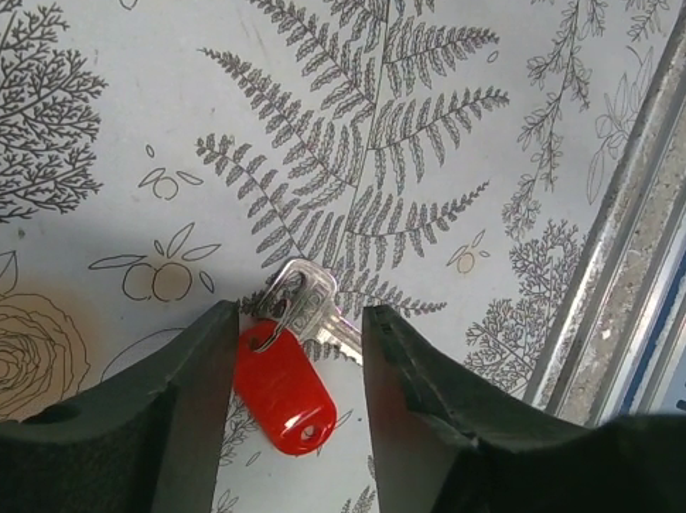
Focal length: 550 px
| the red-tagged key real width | 2.1 cm. |
